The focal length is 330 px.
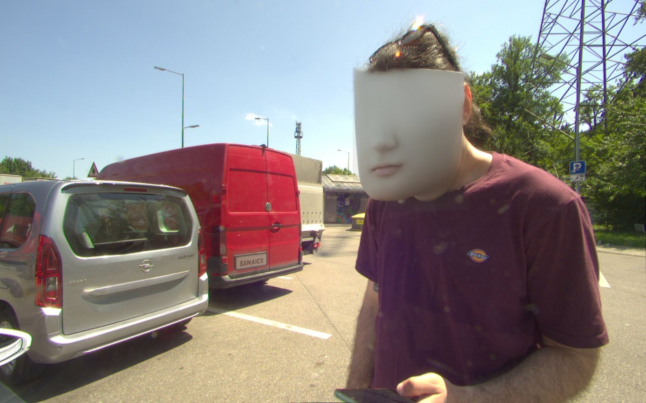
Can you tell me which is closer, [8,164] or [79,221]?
[79,221]

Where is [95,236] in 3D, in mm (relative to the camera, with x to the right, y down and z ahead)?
(-2177, 263, 3150)

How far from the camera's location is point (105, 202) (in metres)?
3.16

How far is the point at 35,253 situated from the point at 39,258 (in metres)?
0.09

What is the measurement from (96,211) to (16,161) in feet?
287

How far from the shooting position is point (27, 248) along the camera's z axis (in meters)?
2.70

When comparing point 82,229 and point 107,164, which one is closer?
point 82,229

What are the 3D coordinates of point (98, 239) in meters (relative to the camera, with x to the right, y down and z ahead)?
(-2.17, 0.30, 3.19)

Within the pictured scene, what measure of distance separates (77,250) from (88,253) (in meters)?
0.09

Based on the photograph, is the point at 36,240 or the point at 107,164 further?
the point at 107,164

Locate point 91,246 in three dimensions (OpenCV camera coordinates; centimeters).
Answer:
(-212, 34, 302)

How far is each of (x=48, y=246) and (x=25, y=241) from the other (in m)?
0.87

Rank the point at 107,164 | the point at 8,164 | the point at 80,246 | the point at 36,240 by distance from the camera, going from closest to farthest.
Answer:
the point at 36,240
the point at 80,246
the point at 107,164
the point at 8,164

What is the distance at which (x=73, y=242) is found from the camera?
109 inches

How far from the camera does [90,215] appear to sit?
320cm

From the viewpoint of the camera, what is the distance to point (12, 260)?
2.82 m

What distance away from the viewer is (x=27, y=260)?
265cm

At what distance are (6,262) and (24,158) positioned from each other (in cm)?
8887

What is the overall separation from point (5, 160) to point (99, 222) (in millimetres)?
86812

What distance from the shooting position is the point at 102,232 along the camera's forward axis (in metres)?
3.03

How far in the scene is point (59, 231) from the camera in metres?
2.76

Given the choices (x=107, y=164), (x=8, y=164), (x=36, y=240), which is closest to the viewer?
(x=36, y=240)

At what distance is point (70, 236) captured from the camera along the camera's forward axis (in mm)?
2747
